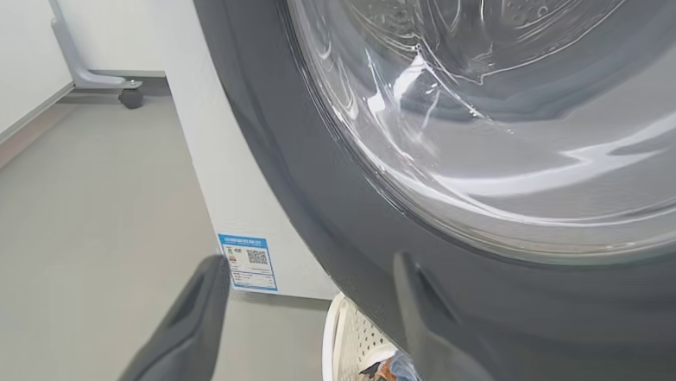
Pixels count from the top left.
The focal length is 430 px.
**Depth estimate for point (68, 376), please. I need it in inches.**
around 19.8 inches

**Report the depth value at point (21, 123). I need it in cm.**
around 90.8 centimetres

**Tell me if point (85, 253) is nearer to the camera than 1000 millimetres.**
yes

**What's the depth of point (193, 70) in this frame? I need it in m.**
around 0.371 metres

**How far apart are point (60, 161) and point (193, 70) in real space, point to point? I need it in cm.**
around 68.1 centimetres

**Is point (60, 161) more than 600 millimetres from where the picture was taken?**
yes

